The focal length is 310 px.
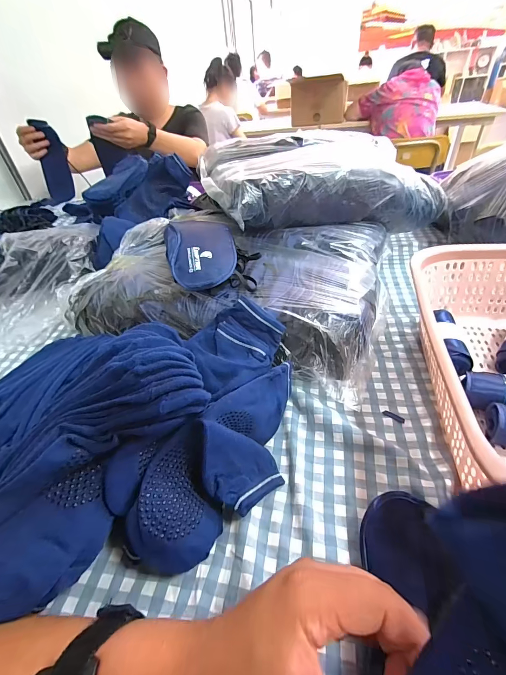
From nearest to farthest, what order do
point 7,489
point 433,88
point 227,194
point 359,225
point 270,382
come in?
point 7,489 < point 270,382 < point 227,194 < point 359,225 < point 433,88

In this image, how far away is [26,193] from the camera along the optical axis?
1.255 m

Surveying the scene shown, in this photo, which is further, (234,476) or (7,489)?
(234,476)

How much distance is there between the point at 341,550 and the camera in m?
0.254

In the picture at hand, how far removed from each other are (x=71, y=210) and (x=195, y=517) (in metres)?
1.176

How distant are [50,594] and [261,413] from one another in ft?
0.663

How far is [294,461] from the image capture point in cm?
31.0

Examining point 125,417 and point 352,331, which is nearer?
point 125,417

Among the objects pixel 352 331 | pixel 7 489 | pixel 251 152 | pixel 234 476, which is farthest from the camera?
pixel 251 152

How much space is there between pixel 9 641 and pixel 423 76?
281.1 centimetres

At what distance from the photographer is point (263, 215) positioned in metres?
0.487

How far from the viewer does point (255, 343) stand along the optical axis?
34.5 centimetres

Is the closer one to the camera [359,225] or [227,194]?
[227,194]

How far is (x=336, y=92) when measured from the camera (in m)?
2.115

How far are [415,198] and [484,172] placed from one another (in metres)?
0.150

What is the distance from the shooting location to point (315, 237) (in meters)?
0.503

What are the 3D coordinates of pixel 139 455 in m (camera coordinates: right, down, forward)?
(-0.091, 0.095, 0.246)

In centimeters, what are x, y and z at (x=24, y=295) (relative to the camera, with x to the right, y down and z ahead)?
(-40.3, -7.4, 54.1)

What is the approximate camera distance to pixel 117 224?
0.582 m

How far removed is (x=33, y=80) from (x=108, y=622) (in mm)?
1922

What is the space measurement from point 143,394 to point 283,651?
0.156 m

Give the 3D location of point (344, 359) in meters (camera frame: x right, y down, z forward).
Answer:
(0.106, 0.025, 0.356)

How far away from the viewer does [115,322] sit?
444 millimetres
